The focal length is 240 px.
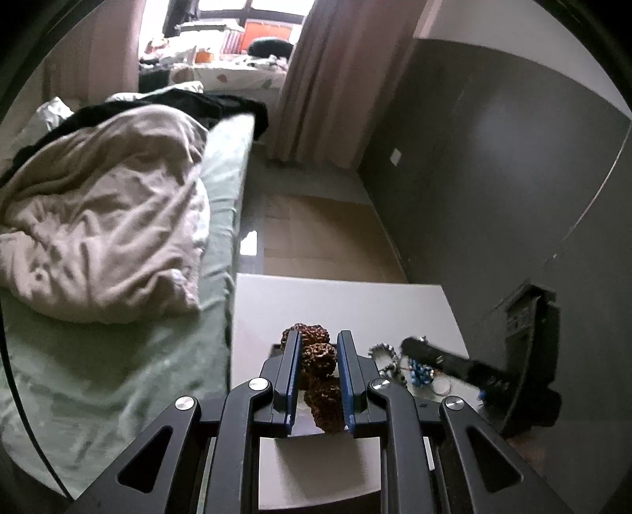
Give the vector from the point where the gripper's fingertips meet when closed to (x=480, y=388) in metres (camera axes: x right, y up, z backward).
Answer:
(0.125, -0.053, -0.010)

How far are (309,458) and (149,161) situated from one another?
628 millimetres

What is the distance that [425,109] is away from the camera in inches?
38.76

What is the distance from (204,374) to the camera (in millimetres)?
290

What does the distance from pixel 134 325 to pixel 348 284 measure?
1.254ft

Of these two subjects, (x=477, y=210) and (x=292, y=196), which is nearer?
(x=477, y=210)

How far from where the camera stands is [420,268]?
42.91 inches

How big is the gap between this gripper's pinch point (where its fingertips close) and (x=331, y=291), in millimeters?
308

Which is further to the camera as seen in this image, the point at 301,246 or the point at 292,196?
the point at 292,196

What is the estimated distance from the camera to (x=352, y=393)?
0.253 feet

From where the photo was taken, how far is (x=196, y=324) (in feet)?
1.083

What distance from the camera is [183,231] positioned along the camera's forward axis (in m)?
0.396

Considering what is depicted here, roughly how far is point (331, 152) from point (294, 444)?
67.44 inches

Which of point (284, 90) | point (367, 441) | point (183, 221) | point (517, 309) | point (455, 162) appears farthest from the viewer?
point (284, 90)

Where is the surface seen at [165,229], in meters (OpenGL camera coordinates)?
(-0.276, 0.081, -0.373)

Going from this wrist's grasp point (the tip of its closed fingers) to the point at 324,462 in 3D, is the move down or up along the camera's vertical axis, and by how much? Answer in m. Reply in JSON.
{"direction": "down", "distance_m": 0.212}

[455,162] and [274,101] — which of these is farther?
[274,101]

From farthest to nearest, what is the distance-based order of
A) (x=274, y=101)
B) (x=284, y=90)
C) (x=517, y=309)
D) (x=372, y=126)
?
(x=372, y=126)
(x=274, y=101)
(x=284, y=90)
(x=517, y=309)

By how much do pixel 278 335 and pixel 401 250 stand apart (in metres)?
1.037

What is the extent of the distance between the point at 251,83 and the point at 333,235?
113.7 centimetres

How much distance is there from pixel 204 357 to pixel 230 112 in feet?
3.480

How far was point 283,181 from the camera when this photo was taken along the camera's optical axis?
1442 mm

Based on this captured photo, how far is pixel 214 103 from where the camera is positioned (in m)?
0.814

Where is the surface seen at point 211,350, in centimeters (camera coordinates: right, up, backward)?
(-15.5, -11.1, -31.7)

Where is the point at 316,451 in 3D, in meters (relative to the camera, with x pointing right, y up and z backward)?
(-0.002, -0.233, -0.260)

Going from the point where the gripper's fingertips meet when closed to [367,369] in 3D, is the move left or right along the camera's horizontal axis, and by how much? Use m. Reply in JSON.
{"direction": "right", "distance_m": 0.020}

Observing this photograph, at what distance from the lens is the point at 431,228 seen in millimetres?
1015
